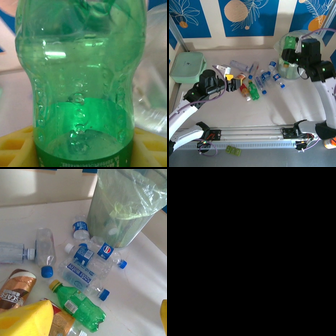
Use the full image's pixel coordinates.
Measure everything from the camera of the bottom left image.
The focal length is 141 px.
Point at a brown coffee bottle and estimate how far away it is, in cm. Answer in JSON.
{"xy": [12, 289], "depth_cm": 30.0}
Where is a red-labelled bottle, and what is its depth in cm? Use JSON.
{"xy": [61, 325], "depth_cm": 29.3}
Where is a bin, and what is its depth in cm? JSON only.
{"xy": [127, 211], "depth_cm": 42.1}
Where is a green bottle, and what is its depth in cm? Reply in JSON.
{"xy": [78, 307], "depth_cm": 32.9}
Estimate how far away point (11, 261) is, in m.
0.37
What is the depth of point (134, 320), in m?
0.42
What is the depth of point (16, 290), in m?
0.30
